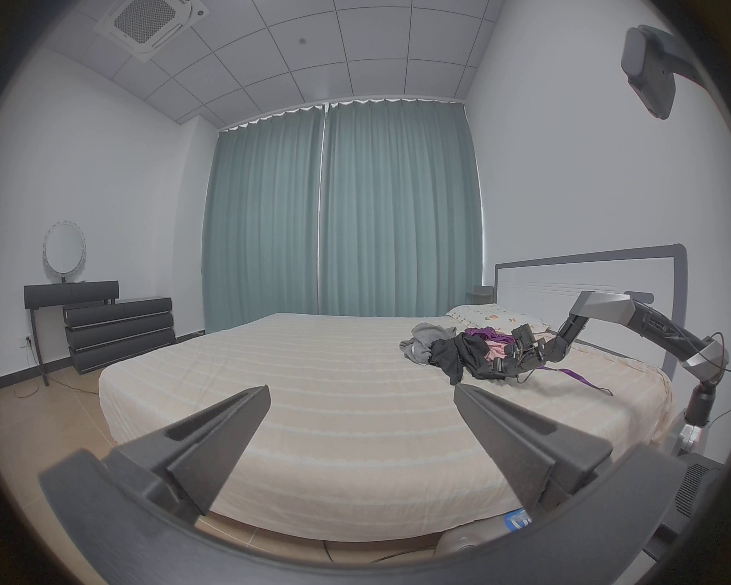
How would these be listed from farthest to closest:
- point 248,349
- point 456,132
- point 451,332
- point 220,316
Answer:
point 220,316 → point 456,132 → point 451,332 → point 248,349

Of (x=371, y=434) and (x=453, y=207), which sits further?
(x=453, y=207)

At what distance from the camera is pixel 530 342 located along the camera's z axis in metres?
0.439

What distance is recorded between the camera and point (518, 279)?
4.159ft

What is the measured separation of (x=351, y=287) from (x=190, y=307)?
2.018 meters

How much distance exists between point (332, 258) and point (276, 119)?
80.39 inches

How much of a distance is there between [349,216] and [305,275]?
75.0cm

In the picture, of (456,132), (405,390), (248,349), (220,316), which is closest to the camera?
(405,390)

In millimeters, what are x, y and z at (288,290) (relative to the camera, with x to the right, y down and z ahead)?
(-820, -23, 2058)

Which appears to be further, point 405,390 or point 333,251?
point 333,251

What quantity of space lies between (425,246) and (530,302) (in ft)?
3.582

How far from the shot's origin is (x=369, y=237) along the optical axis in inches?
76.98

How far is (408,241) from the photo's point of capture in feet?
6.327

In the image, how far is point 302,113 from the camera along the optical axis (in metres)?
1.917

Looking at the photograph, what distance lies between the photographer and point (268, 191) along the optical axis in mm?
2004

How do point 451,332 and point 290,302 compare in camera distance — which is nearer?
point 451,332

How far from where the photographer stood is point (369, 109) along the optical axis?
6.075 ft

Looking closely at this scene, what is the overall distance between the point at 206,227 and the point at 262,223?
905mm

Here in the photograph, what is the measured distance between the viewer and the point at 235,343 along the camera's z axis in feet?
2.798

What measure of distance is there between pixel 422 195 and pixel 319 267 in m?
1.281

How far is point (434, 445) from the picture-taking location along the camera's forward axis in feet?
1.045

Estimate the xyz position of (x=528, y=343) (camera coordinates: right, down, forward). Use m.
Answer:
(0.440, 0.138, 0.442)

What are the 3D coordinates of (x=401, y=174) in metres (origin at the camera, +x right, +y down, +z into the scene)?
(0.378, -1.218, 1.882)
